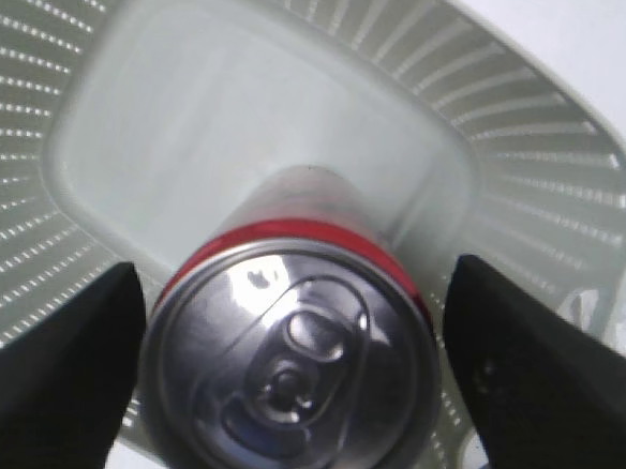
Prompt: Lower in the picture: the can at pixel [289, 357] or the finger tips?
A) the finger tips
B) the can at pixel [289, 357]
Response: B) the can at pixel [289, 357]

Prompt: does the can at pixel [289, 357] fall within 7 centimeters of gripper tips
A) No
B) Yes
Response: B) Yes

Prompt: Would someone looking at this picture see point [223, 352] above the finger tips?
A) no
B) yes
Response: A) no

